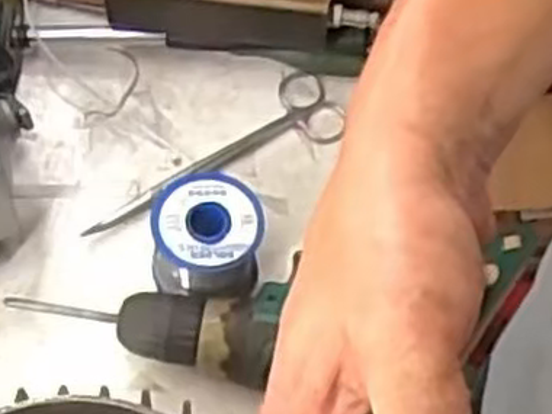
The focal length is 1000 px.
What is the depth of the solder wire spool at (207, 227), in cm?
59.7
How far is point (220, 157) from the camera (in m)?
0.645
